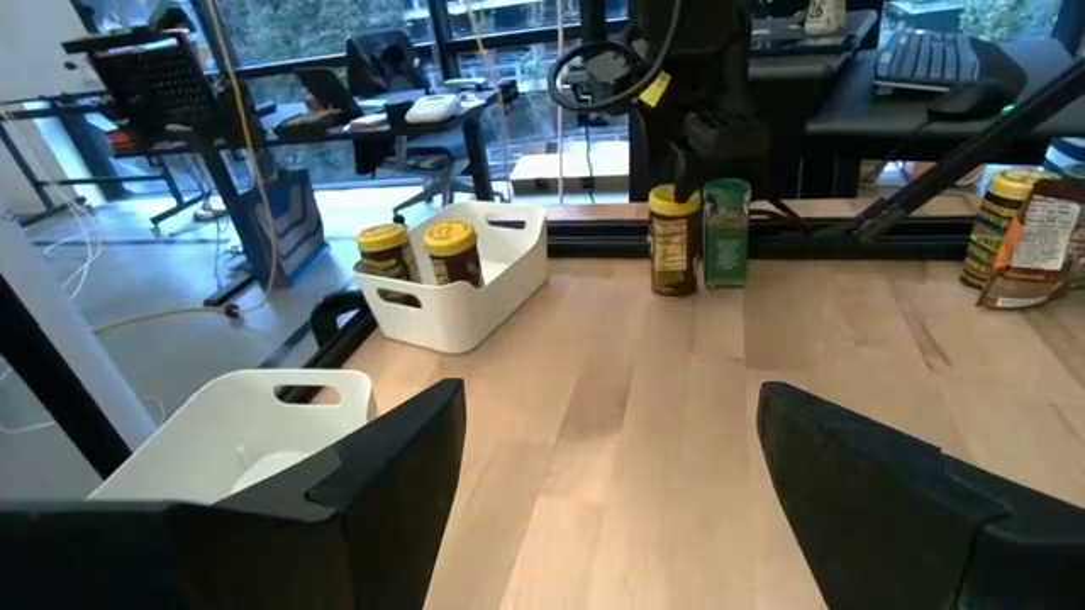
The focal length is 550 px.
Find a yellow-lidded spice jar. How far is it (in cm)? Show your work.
Location: (450, 239)
Endpoints: (431, 258), (476, 252)
Apparent span = √((476 − 431)² + (258 − 252)²) = 45 px
True span ≈ 4.2 cm
Depth = focal length × true span ÷ apparent span = 550 × 4.2 ÷ 45 = 51.3 cm
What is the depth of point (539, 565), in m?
0.34
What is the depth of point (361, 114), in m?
2.06
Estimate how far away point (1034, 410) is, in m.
0.39
